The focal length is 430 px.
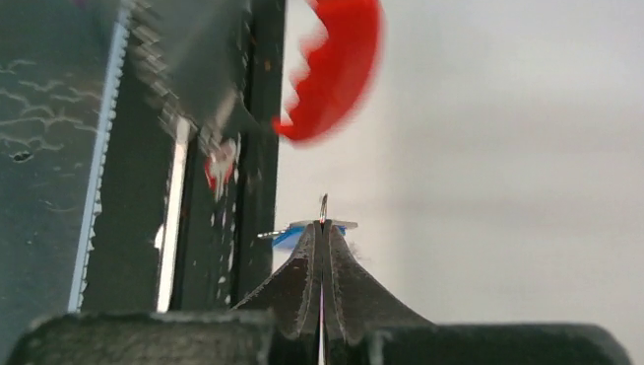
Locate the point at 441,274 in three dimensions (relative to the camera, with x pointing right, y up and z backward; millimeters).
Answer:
(114, -88, -402)

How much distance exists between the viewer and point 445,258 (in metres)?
0.407

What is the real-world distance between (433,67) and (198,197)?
28.4 cm

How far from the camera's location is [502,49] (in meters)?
0.484

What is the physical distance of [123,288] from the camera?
35.3cm

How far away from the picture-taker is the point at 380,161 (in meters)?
0.424

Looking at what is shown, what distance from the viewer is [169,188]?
15.01 inches

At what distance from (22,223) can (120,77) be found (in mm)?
154

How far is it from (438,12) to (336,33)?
15.51 inches

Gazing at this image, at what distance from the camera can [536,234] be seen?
0.429m

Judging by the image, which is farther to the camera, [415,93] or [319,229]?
[415,93]

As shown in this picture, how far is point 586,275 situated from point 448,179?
0.172 metres

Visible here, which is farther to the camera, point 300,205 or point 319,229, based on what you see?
point 300,205

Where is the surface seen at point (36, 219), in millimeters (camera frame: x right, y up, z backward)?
(-240, -31, -357)

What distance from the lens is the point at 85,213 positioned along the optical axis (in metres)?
0.364

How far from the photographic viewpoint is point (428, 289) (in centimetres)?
39.7

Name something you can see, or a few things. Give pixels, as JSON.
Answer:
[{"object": "blue tag", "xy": [291, 236]}]

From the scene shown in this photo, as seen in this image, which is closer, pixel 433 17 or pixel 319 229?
pixel 319 229
